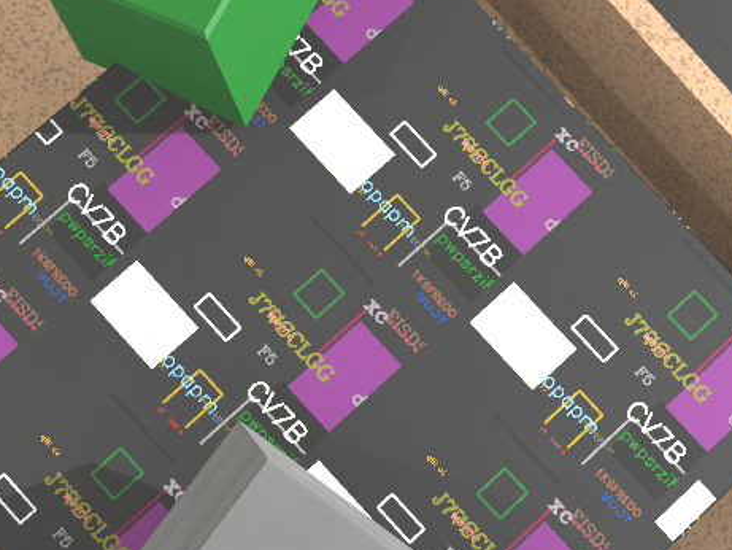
Q1. need distance point (399, 393) to point (232, 108)
Answer in cm.
A1. 8.7 cm

Q2. Estimate depth: point (156, 493). Answer in cm.
A2. 54.8 cm

Q3. Work out how far point (645, 169) is from the camera's viewpoint. Answer in cm.
A3. 63.3 cm

Q4. Where along the depth axis is point (399, 393), counting from the camera? Answer in cm.
A4. 56.0 cm

Q5. How far apart are point (645, 169) and point (219, 402) in real space, point to point? Answer in cm.
A5. 15.8 cm

Q6. Tell me the distance from the viewpoint to point (227, 302). Answer in cm.
A6. 56.0 cm

Q7. Determine the distance from point (439, 35) to point (156, 493). Answer in cm.
A7. 14.6 cm

